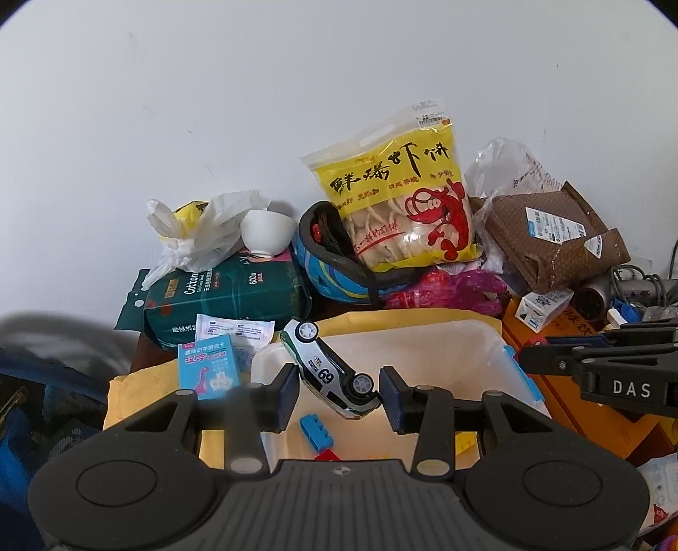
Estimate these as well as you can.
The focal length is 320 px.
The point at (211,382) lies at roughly 14.4 inches from the camera.
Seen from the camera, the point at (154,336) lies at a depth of 18.8 inches.
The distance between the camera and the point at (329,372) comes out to 5.5 inches.
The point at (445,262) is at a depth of 20.3 inches.
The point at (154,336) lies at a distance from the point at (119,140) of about 14.7 inches.
